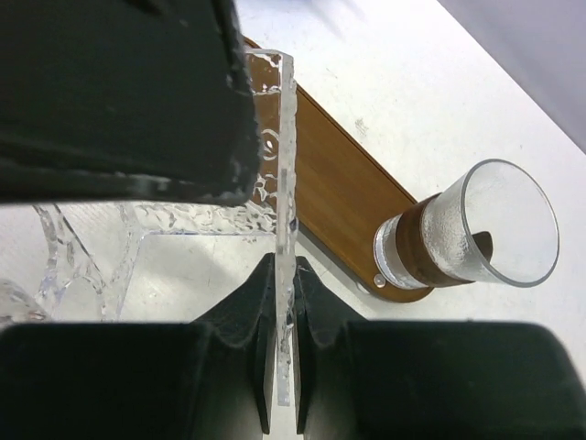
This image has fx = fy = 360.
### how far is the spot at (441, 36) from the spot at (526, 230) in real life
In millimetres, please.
336 millimetres

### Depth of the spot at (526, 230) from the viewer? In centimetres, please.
25 centimetres

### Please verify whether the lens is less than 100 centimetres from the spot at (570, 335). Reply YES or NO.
YES

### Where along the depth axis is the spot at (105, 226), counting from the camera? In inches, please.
10 inches

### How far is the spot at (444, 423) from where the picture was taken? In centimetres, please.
3 centimetres

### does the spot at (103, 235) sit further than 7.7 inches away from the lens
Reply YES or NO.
YES

